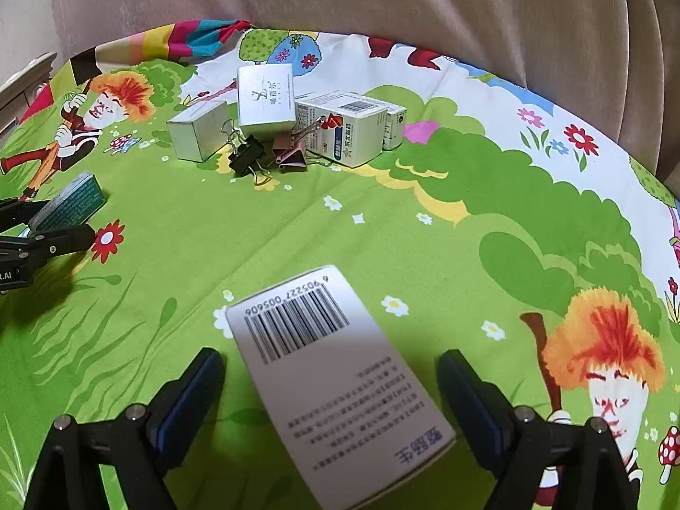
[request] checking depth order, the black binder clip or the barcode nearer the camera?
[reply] barcode
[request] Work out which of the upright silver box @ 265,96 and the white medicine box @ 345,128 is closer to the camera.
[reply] upright silver box
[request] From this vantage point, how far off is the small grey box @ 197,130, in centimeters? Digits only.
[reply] 19.5
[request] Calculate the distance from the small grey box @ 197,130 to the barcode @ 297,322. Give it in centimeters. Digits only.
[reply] 19.3
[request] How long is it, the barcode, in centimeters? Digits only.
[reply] 2.6
